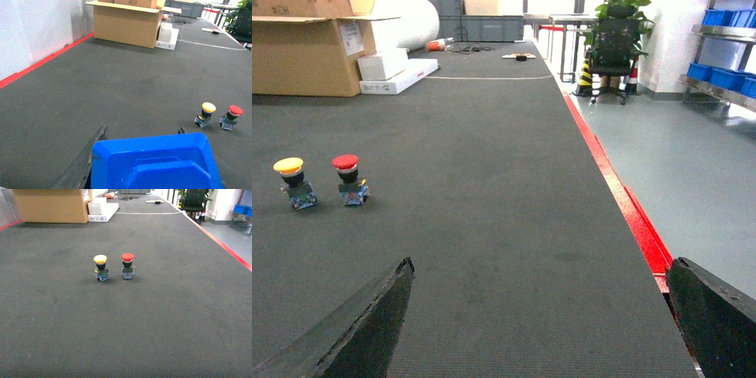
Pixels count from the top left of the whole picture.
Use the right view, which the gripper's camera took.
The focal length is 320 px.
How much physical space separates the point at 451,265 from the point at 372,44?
115.7 cm

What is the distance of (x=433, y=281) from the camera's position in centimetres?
38.0

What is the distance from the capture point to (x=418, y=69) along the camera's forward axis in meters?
1.352

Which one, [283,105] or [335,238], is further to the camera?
[283,105]

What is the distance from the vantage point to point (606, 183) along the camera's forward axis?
1.962 ft

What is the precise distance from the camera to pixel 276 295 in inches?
14.20

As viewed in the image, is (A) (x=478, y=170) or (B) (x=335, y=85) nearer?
(A) (x=478, y=170)

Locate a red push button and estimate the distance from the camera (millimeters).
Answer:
[350,180], 498 millimeters

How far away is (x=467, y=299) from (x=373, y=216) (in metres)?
0.230

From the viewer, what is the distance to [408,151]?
0.721 m

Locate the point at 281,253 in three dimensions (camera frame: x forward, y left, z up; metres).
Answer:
(0.418, 0.301, -0.076)

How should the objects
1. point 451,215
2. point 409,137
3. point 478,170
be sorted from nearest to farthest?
point 451,215 → point 478,170 → point 409,137

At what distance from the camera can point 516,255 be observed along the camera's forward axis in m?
0.422

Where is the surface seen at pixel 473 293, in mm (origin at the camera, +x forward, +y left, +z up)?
(363, 40, -112)

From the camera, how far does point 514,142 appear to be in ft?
2.545

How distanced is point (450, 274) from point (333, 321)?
0.327m

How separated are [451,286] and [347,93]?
1.011 m

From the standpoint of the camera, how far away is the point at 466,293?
1.191ft

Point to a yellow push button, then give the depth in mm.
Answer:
(293, 183), 485 mm

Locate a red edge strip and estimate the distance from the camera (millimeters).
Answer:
(622, 197), 557 millimeters
